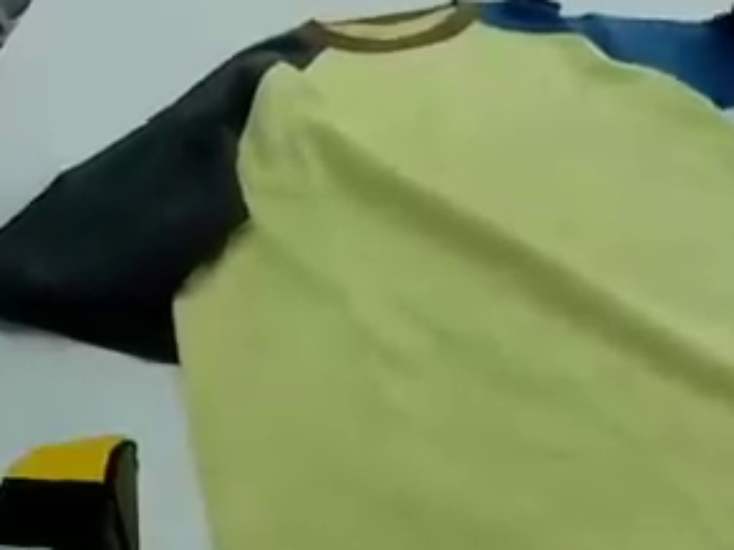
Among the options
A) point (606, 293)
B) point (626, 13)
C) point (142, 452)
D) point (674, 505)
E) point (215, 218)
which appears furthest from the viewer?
point (626, 13)

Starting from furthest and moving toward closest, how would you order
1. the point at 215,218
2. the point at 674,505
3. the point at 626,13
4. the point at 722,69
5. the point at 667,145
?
the point at 626,13 > the point at 722,69 > the point at 667,145 > the point at 215,218 > the point at 674,505

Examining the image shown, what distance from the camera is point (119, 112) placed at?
1.096 ft

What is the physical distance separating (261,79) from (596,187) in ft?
0.667

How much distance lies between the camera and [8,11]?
1421mm

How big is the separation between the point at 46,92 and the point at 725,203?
0.492 meters

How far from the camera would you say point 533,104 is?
0.300 meters

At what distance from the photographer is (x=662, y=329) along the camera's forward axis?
7.91 inches

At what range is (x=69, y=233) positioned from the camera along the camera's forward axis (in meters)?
0.239

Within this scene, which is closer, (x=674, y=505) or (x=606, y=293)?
(x=674, y=505)

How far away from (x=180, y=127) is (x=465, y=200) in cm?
16.5

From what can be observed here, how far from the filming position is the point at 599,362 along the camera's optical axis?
7.74 inches

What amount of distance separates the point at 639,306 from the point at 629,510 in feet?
0.298

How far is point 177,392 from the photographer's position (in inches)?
8.11

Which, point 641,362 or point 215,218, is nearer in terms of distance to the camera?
point 641,362

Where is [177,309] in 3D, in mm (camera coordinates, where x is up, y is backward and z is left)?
(-16, -223, 82)

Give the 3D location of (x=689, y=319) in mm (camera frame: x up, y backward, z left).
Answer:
(-23, -202, -138)

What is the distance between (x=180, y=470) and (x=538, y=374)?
5.57 inches

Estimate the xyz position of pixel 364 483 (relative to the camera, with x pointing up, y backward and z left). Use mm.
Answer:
(-73, -178, 3)

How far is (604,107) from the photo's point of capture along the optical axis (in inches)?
11.72

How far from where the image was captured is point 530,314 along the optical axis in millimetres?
211

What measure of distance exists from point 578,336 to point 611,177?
0.103 meters

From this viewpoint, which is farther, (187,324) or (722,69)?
(722,69)
